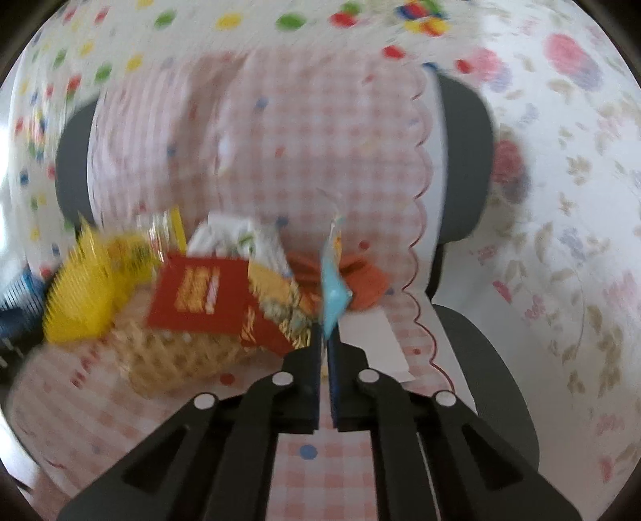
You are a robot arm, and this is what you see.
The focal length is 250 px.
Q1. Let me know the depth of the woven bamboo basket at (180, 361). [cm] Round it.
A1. ~16 centimetres

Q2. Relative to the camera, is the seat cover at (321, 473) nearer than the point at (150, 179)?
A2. yep

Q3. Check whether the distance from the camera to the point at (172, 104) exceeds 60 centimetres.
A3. nope

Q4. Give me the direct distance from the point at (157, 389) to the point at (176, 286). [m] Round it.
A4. ~0.09 metres

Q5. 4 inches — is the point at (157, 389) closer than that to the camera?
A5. nope

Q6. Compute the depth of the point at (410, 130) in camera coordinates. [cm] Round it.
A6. ~27 centimetres

